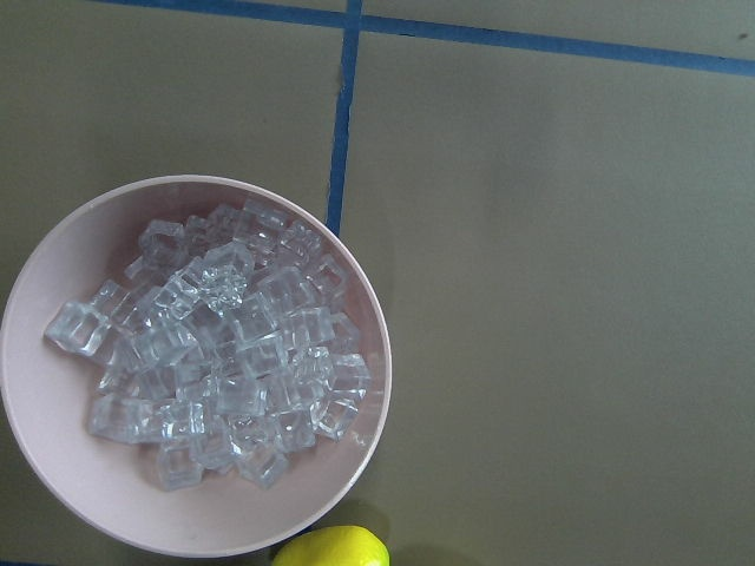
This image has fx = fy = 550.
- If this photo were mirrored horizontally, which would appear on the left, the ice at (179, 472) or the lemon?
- the lemon
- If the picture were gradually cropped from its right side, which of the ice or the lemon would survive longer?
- the ice
